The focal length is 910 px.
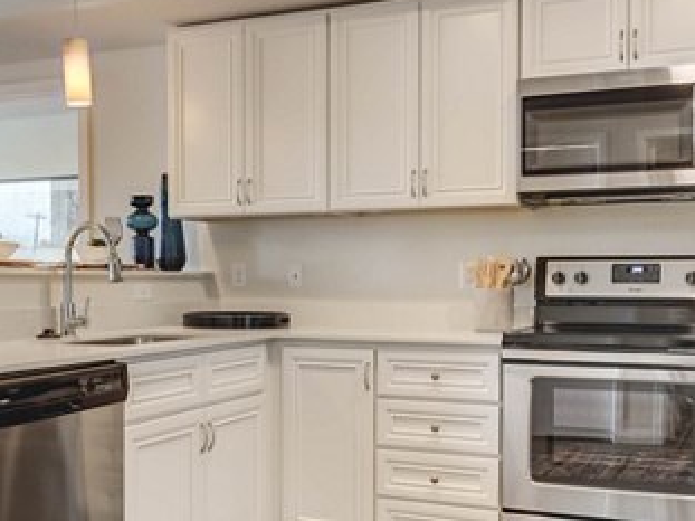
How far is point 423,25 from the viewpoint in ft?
11.9

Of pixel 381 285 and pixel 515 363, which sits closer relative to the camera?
pixel 515 363

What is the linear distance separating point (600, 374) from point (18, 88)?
335 cm

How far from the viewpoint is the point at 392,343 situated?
339 cm

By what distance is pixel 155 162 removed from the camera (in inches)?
177

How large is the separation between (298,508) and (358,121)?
5.11 feet

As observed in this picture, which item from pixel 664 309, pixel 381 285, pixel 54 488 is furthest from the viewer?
pixel 381 285

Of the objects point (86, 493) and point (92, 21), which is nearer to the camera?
point (86, 493)

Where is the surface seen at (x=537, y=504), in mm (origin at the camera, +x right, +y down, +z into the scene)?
(660, 847, 3157)

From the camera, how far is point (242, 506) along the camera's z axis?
333 cm

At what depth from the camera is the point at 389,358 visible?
341 cm

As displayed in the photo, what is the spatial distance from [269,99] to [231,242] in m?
0.79

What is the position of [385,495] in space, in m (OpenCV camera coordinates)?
(0.14, 0.88, 3.40)

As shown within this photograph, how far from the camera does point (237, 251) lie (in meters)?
4.32

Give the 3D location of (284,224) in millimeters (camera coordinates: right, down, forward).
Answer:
(-290, -163, 4232)

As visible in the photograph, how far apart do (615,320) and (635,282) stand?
160 millimetres

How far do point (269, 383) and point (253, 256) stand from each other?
2.95ft

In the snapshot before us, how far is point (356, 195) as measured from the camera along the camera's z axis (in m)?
3.73

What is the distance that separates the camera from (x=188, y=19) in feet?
13.0

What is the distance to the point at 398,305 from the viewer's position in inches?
157

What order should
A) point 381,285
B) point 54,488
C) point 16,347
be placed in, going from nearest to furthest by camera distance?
point 54,488 → point 16,347 → point 381,285

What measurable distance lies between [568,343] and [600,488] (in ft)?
1.64

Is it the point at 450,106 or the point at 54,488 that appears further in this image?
the point at 450,106
